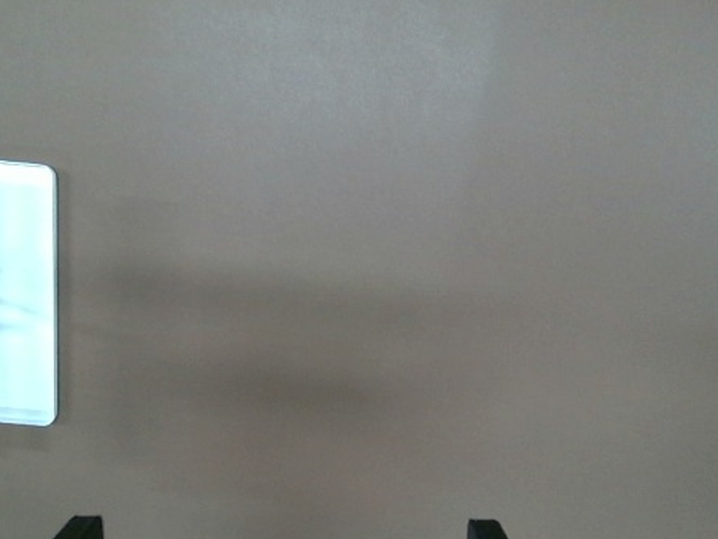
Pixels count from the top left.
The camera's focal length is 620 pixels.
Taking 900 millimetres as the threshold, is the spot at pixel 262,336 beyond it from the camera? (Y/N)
N

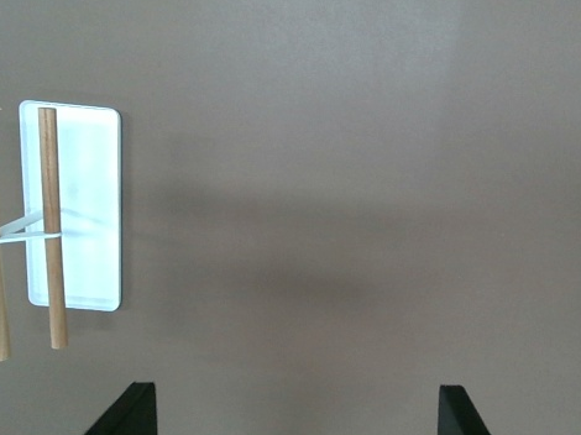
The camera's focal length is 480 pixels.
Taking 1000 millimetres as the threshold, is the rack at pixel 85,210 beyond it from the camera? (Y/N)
N

